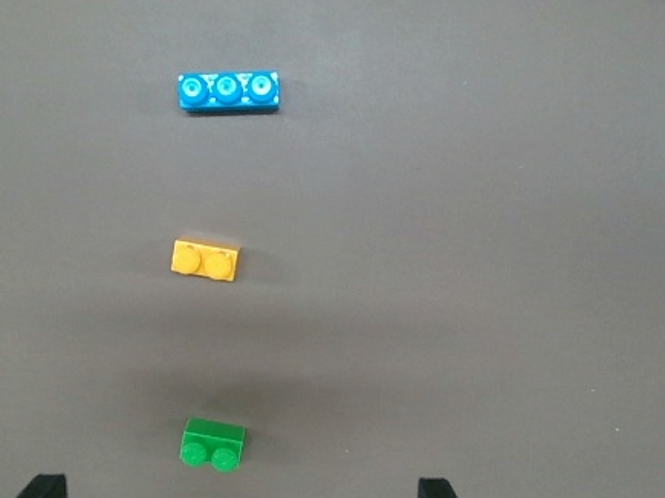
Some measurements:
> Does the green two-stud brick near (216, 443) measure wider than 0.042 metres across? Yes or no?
Yes
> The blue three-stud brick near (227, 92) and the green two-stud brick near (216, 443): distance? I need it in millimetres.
I'd say 352 millimetres.
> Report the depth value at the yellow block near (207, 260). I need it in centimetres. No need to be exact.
58 centimetres or so.
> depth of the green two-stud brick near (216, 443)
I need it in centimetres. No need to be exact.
61 centimetres or so.
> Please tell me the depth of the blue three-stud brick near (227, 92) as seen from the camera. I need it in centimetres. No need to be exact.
The camera is 55 centimetres from the blue three-stud brick near (227, 92).
